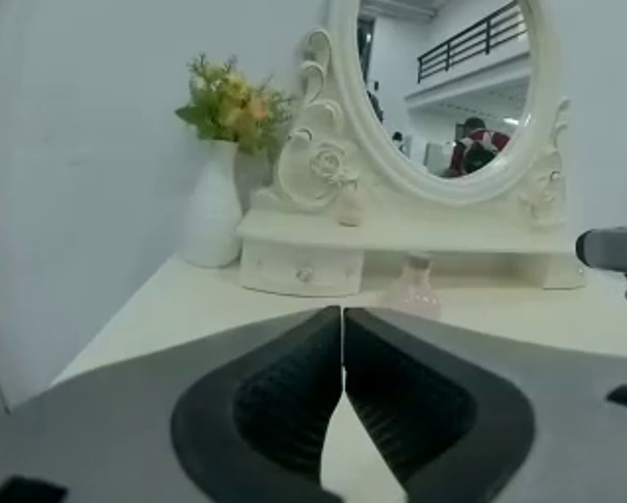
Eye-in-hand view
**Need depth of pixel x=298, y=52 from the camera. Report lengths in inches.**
17.4 in or so.

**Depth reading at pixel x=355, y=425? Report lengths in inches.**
Estimated at 9.6 in.

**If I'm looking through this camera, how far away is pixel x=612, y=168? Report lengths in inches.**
That's 22.7 in.

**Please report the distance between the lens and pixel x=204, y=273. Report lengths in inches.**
Estimated at 17.8 in.

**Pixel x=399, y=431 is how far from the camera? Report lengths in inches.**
Depth: 3.6 in.

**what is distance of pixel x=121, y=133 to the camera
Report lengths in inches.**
That's 18.4 in.

